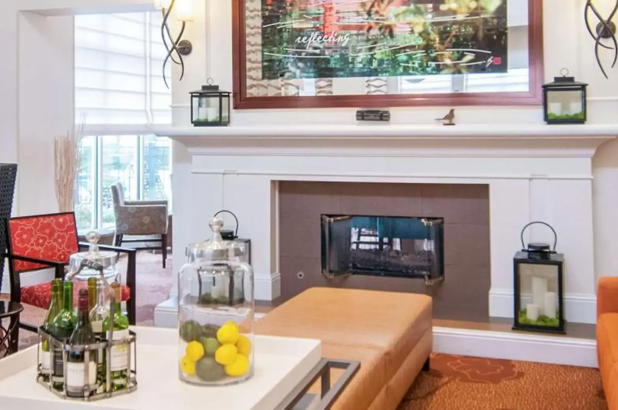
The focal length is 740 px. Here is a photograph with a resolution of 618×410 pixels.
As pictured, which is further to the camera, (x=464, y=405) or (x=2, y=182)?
(x=2, y=182)

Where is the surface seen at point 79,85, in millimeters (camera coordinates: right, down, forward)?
(-2163, -1125, 6889)

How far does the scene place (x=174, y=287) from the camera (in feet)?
17.2

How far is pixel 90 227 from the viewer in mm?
7670

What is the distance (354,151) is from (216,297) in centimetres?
266

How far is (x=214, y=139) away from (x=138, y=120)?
346 centimetres

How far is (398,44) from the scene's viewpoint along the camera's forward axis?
14.7ft

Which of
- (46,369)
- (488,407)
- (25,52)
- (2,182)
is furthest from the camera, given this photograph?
(25,52)

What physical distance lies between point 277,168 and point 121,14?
380cm

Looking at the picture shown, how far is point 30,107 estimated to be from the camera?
5.59 meters

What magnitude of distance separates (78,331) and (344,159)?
9.66ft

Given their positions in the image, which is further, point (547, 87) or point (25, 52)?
point (25, 52)

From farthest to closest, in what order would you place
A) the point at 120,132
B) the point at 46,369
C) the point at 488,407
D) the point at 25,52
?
1. the point at 120,132
2. the point at 25,52
3. the point at 488,407
4. the point at 46,369

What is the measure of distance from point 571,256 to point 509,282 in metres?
0.38

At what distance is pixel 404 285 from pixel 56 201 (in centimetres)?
289

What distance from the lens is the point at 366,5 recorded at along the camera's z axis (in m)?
4.52

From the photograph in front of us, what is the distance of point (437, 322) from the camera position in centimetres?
439

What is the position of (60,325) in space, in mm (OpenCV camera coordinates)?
(-613, 295, 1841)

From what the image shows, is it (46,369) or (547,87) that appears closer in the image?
(46,369)

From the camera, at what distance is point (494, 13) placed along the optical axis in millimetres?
4296

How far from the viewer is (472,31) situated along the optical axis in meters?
4.34

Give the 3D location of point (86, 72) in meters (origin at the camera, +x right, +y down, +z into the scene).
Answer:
(-2.14, -1.27, 7.01)

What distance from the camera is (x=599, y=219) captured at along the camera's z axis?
4270 millimetres
